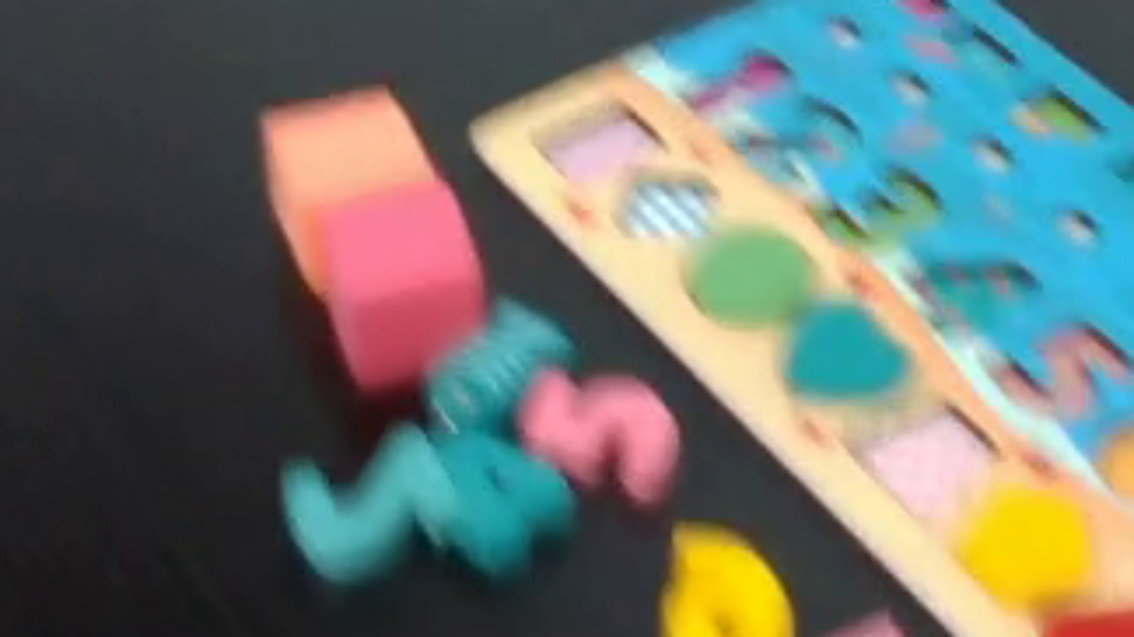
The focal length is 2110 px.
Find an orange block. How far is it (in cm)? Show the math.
Position in the image: (348, 145)
Endpoints: (273, 209), (422, 148)
Apparent size = √((422 − 273)² + (209 − 148)²) = 161 px
Real size ≈ 4.2 cm
Distance from the camera = focal length × real size ÷ apparent size = 2110 × 4.2 ÷ 161 = 55.0 cm
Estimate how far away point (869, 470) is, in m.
0.539
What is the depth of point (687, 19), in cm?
65.4
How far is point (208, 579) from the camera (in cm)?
49.7
